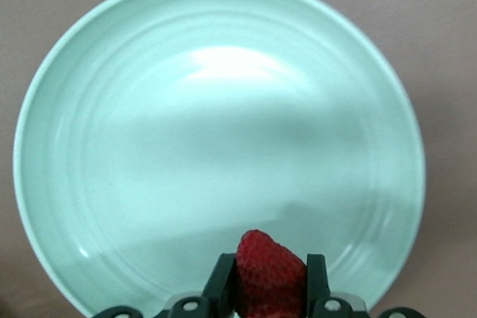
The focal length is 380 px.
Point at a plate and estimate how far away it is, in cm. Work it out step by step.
Position in the image: (107, 140)
Endpoints: (14, 151), (420, 135)
Apparent size = √((420 - 14)² + (151 - 135)²) = 406 px
True size ≈ 19.4 cm
Depth = focal length × true size / apparent size = 380 × 19.4 / 406 = 18.2 cm
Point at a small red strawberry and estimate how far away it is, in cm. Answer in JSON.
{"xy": [269, 283], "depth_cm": 13.9}
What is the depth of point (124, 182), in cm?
20.3
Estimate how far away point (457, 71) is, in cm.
19.9
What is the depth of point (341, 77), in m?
0.189
